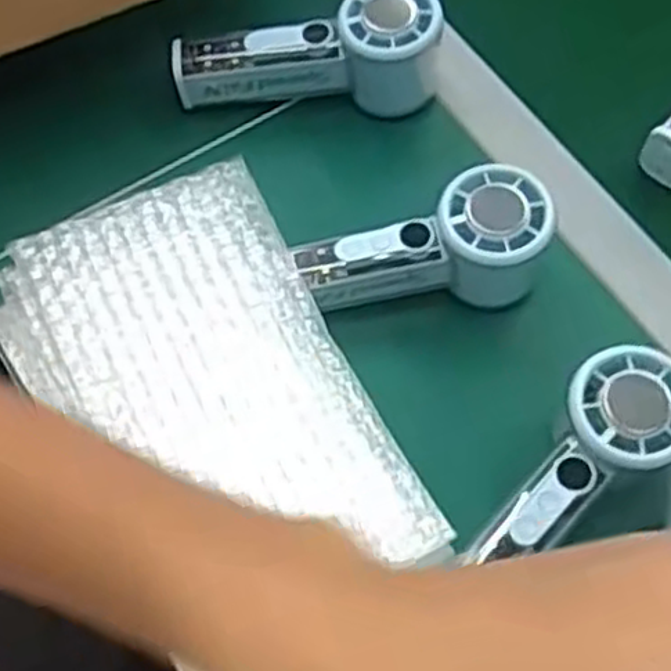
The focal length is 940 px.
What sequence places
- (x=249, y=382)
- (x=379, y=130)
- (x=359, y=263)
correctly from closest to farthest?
(x=249, y=382), (x=359, y=263), (x=379, y=130)

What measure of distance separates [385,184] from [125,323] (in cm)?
22.1

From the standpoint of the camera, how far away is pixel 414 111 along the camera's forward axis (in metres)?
0.572

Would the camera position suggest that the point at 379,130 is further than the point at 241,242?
Yes

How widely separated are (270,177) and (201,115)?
59 mm

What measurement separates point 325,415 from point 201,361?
6.5 centimetres

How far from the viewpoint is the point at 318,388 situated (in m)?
0.435

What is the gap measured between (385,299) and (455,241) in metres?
0.057

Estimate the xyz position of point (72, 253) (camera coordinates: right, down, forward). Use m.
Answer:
(-0.125, -0.039, 0.440)

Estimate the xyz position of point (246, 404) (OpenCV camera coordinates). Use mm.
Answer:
(-41, 32, 435)

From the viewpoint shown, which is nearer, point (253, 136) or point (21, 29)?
point (21, 29)

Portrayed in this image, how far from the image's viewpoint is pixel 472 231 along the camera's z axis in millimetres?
471

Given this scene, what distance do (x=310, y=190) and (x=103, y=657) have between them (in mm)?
313

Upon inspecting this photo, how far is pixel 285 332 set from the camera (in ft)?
1.470

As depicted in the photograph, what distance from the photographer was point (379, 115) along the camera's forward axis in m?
0.572

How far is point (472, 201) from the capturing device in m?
0.478

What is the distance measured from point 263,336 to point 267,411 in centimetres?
3.8

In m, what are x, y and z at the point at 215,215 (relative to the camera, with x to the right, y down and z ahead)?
(-0.059, -0.059, 0.458)

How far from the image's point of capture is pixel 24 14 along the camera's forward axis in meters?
0.476

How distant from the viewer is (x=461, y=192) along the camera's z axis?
0.481 metres

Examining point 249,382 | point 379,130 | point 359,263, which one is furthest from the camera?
point 379,130

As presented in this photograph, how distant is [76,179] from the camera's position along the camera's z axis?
2.012ft

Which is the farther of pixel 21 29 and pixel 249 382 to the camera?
pixel 21 29
